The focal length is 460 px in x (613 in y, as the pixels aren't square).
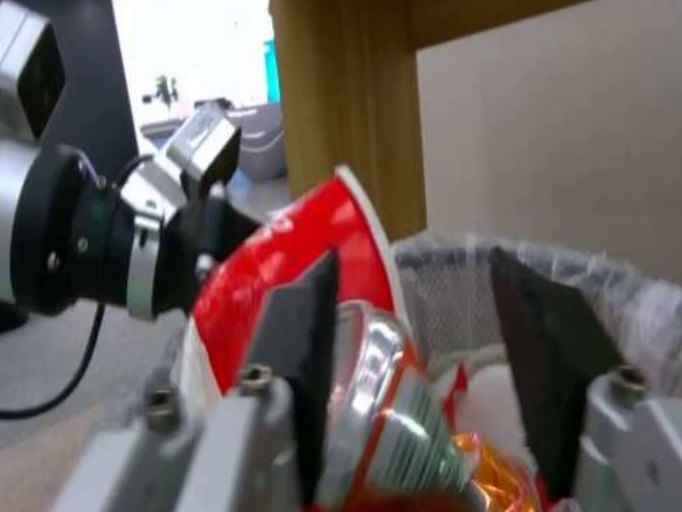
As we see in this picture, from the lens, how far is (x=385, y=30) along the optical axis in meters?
1.012

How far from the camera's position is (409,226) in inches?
43.33

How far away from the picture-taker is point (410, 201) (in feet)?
3.623

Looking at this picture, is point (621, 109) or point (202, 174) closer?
point (202, 174)

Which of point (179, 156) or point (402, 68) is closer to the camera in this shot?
point (179, 156)

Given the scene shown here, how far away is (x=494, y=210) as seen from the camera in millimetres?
1317

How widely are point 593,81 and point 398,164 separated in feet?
1.603

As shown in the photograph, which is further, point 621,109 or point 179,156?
point 621,109

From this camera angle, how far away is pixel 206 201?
10.84 inches

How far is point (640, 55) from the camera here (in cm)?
96.4

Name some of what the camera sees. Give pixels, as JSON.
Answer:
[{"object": "crushed orange can", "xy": [392, 421]}]

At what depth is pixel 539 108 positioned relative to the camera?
3.792ft

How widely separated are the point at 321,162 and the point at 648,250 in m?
0.786

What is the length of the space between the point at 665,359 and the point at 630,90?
1.012m

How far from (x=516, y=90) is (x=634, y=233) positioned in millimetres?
405

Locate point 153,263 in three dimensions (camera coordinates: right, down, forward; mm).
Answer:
(-110, 4, 279)

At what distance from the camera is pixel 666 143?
0.954m

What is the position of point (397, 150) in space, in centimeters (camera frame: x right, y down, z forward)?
(13.4, -18.2, 106.1)
